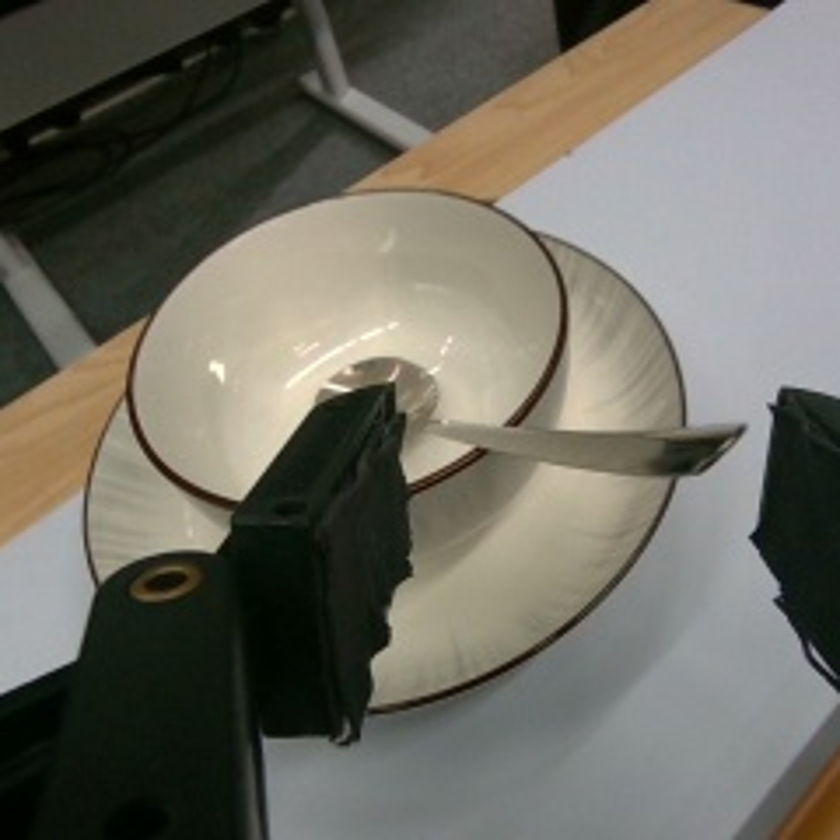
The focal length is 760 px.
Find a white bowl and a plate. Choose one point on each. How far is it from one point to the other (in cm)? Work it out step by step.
White bowl: pixel (404, 274), depth ≈ 23.6 cm
Plate: pixel (505, 586), depth ≈ 21.3 cm
Difference in the image plane ≈ 9.7 cm
Depth difference = 23.6 - 21.3 = 2.3 cm
Straight-line distance = √(difference in the image plane² + depth difference²) = √(9.7² + 2.3²) = 10.0 cm
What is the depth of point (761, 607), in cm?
20.9
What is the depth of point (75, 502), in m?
0.267
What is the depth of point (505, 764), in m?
0.193
